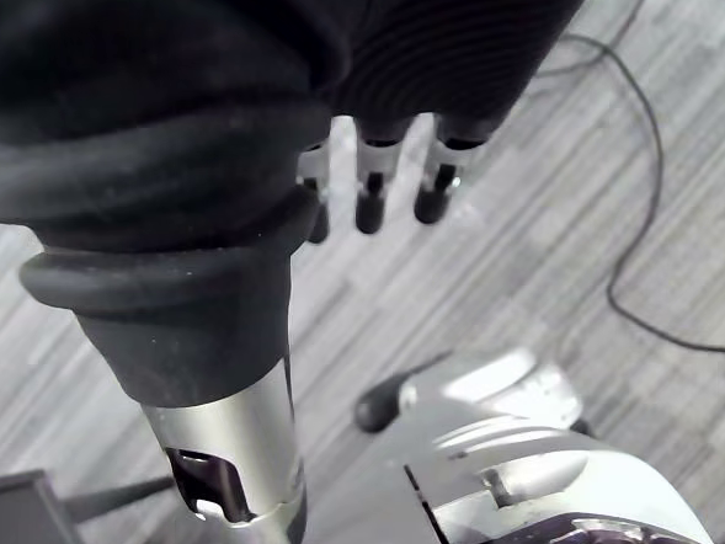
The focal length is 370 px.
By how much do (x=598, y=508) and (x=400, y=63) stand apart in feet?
0.677

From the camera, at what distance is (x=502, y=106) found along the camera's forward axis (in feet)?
0.290

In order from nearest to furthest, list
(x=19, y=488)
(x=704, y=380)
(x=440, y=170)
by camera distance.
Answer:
(x=440, y=170) → (x=19, y=488) → (x=704, y=380)

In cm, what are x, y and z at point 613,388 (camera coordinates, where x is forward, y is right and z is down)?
(55.7, 36.4, 16.9)

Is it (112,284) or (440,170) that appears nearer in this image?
(112,284)

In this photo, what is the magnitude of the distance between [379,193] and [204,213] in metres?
0.121

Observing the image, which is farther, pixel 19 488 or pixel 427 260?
pixel 427 260

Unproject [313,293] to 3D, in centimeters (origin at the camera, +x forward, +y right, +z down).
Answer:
(69.1, -9.2, 4.0)

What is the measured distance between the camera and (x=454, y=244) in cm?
64.7

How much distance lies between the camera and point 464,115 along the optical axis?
0.286 feet

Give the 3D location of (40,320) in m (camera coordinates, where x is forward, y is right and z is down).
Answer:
(0.848, -0.770, 0.116)

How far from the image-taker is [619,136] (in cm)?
61.4

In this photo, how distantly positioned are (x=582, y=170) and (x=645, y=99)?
145 mm

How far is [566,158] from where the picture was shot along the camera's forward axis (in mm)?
628

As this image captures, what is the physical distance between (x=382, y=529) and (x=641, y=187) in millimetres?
637

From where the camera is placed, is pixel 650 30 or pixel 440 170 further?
pixel 650 30

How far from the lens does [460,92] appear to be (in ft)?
0.256

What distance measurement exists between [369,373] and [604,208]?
45.5cm

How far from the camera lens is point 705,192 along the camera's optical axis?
57.2 cm

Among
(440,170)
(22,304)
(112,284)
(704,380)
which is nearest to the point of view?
(112,284)

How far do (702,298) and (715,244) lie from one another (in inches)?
3.23

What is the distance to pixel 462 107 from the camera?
8.4 centimetres

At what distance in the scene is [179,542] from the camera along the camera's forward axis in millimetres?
646
